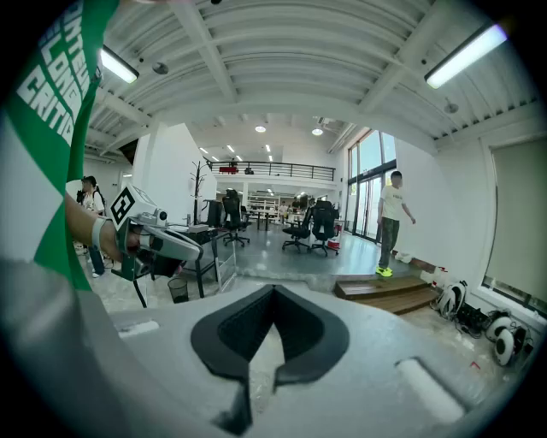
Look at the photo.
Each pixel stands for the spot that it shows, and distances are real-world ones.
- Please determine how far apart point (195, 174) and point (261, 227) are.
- approx. 3.4m
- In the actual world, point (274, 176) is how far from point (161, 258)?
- approx. 7.4m
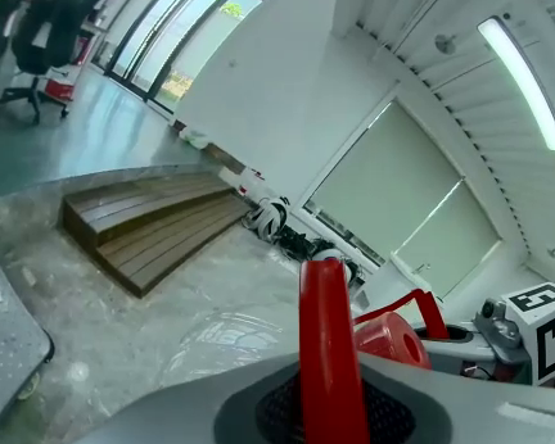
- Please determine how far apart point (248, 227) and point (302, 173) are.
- approx. 1.1m
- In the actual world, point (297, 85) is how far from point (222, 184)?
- approx. 1.6m
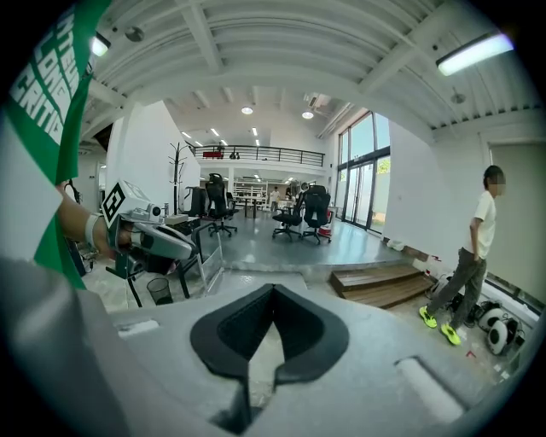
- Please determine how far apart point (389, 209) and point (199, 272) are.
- approx. 4.4m
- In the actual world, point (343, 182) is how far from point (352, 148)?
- approx. 1.6m
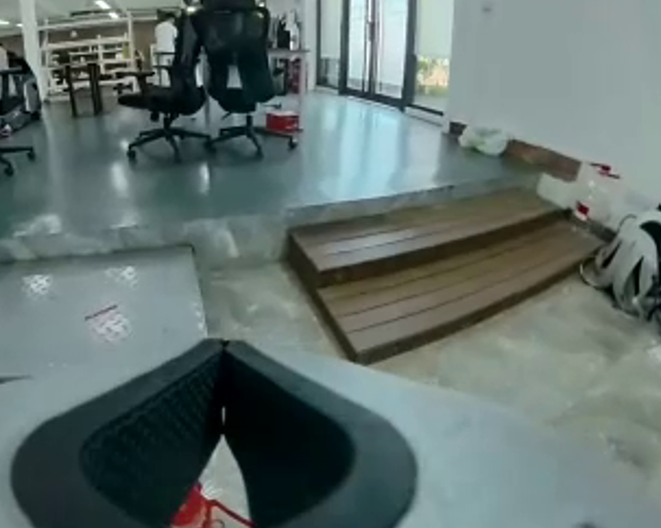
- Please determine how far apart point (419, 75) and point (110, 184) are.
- approx. 3.8m
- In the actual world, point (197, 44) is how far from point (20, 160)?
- approx. 1.7m
